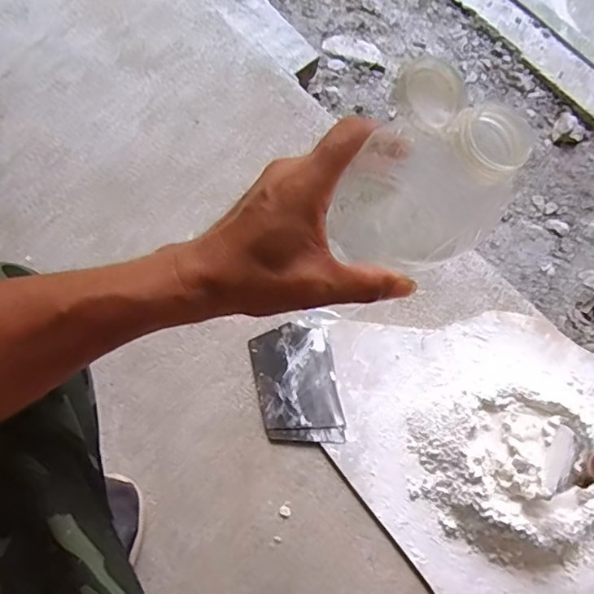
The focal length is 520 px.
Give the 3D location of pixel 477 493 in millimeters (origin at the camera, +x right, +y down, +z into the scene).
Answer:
(208, 227, 596)

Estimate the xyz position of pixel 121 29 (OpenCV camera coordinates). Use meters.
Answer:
(-0.271, -0.413, 0.799)

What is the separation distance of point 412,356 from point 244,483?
266 millimetres

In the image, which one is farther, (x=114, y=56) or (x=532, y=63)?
(x=532, y=63)

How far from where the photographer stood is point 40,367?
11.66 inches

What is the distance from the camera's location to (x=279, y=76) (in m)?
0.786

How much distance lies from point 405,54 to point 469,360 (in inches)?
27.59

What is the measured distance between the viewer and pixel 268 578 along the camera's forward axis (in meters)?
0.611

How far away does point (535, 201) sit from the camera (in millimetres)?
1007

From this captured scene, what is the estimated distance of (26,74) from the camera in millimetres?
771

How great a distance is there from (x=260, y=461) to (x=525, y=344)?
0.377 m

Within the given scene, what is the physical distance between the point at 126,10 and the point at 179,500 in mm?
728

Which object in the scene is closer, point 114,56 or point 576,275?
point 114,56

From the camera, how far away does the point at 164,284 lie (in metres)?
0.288

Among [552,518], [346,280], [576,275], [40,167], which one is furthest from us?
[576,275]

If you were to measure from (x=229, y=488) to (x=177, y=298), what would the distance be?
42.0 cm

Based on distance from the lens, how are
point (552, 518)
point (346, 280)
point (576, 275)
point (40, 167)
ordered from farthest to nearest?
point (576, 275)
point (40, 167)
point (552, 518)
point (346, 280)

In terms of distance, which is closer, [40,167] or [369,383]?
[369,383]

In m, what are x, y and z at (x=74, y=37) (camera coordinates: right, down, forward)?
(-0.340, -0.398, 0.790)

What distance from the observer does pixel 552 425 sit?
2.004 feet

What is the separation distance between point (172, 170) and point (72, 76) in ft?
0.719

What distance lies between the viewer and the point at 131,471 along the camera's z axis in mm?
636

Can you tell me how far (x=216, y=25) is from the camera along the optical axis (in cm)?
80.3
